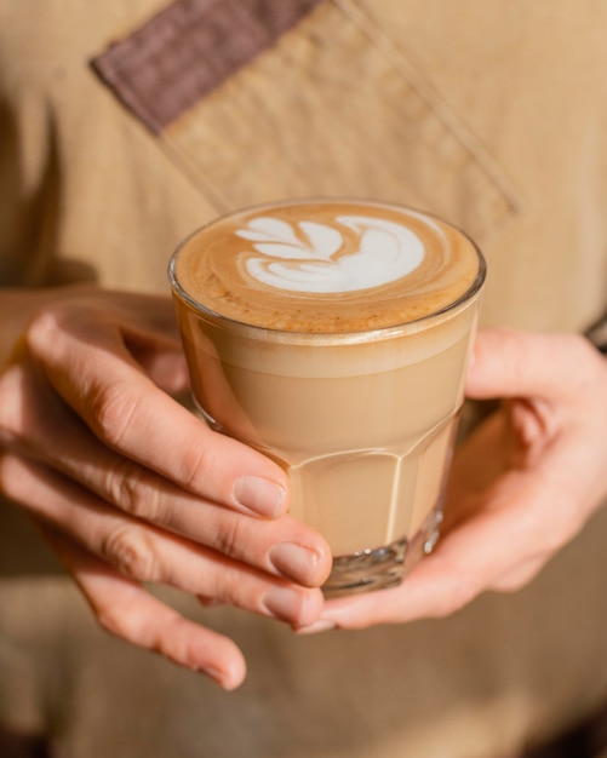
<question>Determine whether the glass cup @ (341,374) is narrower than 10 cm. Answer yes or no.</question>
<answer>Yes.</answer>
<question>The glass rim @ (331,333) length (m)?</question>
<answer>0.081 m.</answer>
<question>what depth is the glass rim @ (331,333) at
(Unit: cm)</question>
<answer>30.8 cm.</answer>
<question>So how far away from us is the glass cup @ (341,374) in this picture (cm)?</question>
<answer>31.6 cm.</answer>
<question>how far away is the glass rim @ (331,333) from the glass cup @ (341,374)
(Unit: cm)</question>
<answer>1.3 cm.</answer>
